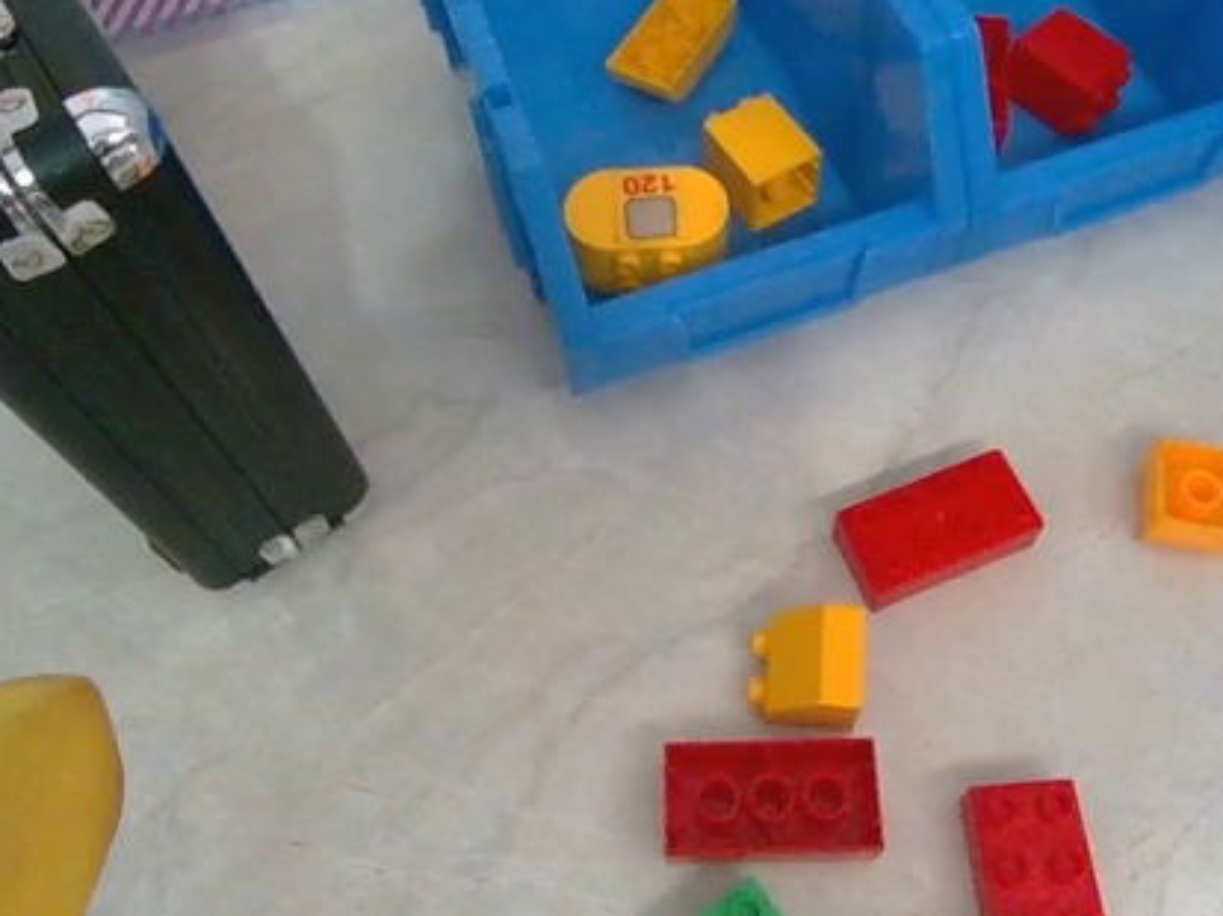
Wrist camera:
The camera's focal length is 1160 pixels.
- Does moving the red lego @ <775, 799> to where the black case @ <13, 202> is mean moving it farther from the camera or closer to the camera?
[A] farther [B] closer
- B
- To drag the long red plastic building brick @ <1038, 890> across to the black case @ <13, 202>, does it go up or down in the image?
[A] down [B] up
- B
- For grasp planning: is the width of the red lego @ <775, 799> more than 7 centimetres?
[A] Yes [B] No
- B
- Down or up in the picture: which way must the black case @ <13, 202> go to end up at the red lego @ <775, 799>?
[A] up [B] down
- B
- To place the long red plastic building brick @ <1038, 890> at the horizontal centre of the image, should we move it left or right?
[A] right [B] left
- B
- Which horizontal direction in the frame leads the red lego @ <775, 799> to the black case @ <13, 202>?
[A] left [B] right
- A
